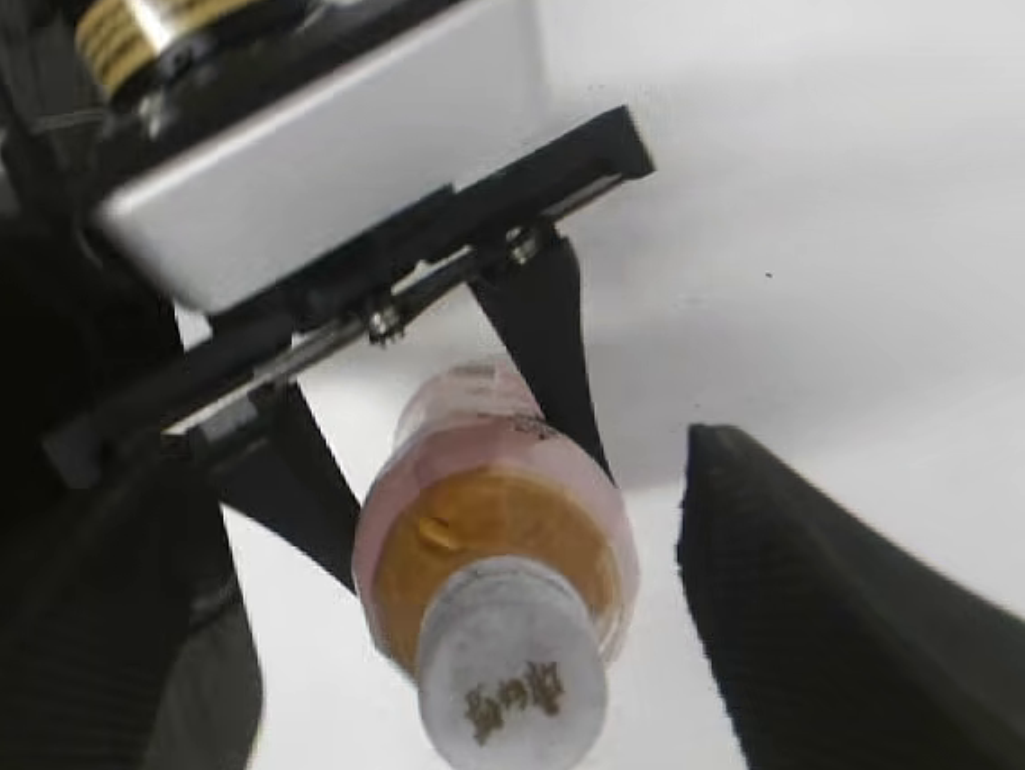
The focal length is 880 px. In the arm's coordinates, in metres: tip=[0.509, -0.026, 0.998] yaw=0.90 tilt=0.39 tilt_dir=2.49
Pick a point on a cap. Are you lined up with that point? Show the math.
Cap: pixel (512, 678)
Where the gripper would land: (440, 412)
Error right in the image: about 0.010 m
Error up in the image: about -0.028 m
Image right, in the arm's axes = (cos(yaw), sin(yaw)) = (cos(0.90), sin(0.90)) = (0.622, 0.783)
Image up, in the arm's axes = (-sin(yaw), cos(yaw)) = (-0.783, 0.622)
Move = error right * image right + error up * image up = 0.010 * (0.622, 0.783) + (-0.028) * (-0.783, 0.622) = (0.028, -0.010) m
Target = tip + move = (0.509, -0.026) + (0.028, -0.010) = (0.537, -0.036) m
Length of the move = sqrt(0.028^2 + (-0.010)^2) = 0.030 m
Lined up (within 0.02 m)? 0.030 >= 0.02, so no
